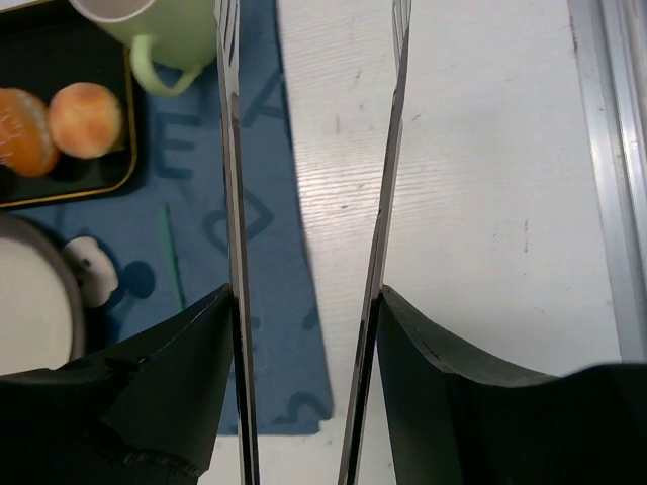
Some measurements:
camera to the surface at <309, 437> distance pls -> Close to 33.2 cm.
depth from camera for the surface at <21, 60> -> Roughly 37.9 cm from the viewpoint.
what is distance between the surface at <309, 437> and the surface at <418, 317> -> Best guess: 26.7 cm.
